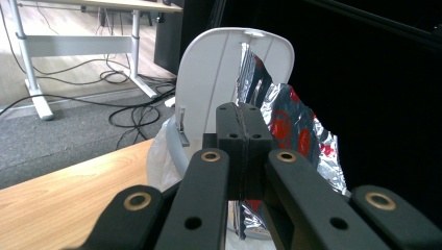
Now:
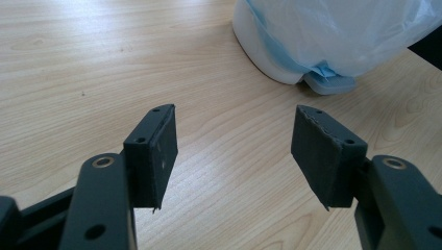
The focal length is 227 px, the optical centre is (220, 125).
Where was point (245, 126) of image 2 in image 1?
out of view
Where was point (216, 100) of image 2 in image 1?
out of view
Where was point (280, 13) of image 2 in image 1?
out of view
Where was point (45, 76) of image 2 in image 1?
out of view
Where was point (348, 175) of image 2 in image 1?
on the gripper
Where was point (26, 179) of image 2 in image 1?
out of view
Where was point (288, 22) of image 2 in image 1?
out of view
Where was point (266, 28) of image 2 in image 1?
out of view
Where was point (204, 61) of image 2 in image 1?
out of view
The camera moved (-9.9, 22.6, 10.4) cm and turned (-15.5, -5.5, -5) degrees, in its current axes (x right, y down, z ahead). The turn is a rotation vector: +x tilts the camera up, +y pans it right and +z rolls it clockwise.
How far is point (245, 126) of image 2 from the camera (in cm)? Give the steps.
Same point in image 1: out of view, so can't triangulate
Estimated depth ~ 24.4 cm
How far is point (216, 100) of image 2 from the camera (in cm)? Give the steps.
Same point in image 1: out of view, so can't triangulate
Estimated depth ~ 25.6 cm
